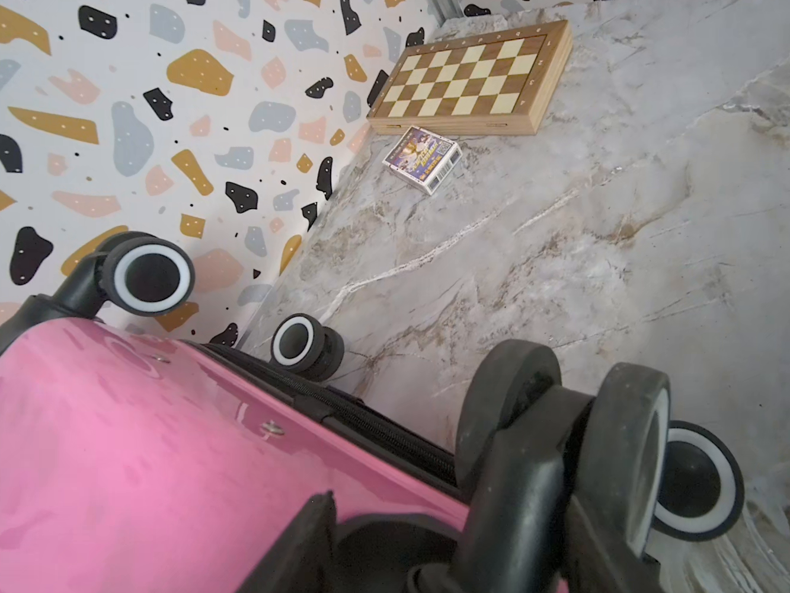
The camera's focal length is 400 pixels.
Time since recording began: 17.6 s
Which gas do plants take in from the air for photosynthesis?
Carbon dioxide
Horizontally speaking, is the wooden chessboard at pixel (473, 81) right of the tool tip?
yes
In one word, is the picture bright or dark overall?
Bright
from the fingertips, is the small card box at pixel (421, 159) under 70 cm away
yes
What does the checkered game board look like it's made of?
It seems to be made of wood.
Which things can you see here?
I can see a pink suitcase with black wheels, a checkered folding board and a small colorful box on a marbled surface.
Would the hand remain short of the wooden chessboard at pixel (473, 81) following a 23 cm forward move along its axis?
yes
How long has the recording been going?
17.6 seconds
